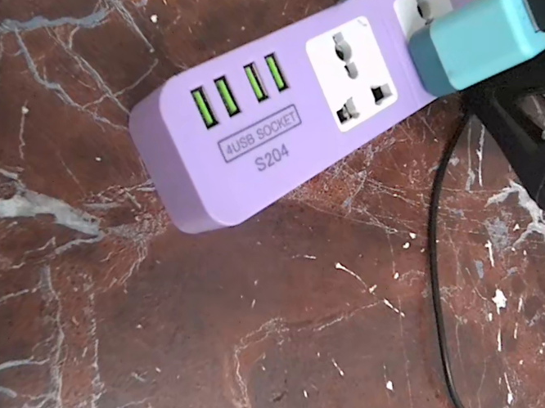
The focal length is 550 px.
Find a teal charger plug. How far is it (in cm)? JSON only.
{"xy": [485, 36], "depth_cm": 19.2}
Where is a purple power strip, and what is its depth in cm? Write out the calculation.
Position in the image: (251, 121)
Edges: (284, 29), (343, 156)
Size in pixels = sqrt((343 - 284)^2 + (156 - 29)^2) = 140 px
True size ≈ 4.8 cm
Depth = focal length * true size / size in pixels = 550 * 4.8 / 140 = 18.9 cm
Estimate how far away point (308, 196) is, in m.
0.230
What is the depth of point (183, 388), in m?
0.196
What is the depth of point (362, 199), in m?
0.244
